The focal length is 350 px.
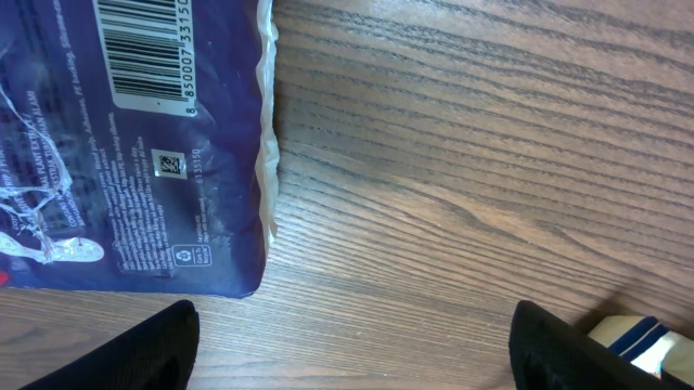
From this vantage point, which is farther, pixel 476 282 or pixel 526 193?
pixel 476 282

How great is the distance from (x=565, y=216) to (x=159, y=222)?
196 millimetres

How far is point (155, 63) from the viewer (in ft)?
0.25

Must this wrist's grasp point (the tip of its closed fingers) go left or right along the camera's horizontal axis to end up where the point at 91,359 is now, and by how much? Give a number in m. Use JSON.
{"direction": "left", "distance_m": 0.046}

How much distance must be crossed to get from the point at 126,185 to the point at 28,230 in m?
0.03

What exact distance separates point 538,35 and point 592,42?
0.94 inches

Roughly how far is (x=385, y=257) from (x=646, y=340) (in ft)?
0.61

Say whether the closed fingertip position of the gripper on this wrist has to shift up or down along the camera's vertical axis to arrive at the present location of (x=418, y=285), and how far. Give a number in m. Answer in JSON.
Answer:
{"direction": "down", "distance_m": 0.021}

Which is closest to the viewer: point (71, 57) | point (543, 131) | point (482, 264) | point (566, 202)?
point (71, 57)

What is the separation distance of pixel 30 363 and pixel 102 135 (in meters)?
0.23

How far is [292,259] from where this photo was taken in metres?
0.19

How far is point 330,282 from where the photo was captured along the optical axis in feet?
0.67

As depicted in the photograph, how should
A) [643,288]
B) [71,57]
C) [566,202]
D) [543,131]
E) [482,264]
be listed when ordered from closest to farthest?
1. [71,57]
2. [543,131]
3. [566,202]
4. [482,264]
5. [643,288]

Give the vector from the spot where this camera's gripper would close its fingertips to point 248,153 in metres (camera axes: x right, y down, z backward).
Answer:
(-0.028, -0.046, -0.006)

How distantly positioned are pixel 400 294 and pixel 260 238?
0.390 feet

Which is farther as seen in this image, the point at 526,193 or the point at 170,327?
the point at 526,193

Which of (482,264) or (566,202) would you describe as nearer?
(566,202)

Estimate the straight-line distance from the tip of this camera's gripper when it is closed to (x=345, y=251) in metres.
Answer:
0.10

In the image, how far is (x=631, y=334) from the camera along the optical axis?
23.1cm

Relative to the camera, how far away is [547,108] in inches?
6.11

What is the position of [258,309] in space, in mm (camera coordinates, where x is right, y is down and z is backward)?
(-55, 69, -213)

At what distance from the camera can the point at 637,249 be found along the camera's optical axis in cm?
21.2

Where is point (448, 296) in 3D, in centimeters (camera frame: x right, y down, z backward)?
(6.3, 6.4, -22.2)

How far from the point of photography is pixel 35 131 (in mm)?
81

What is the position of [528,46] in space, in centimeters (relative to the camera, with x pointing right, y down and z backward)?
(7.2, -6.0, -13.9)

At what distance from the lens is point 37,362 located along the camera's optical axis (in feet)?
0.73

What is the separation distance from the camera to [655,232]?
205 millimetres
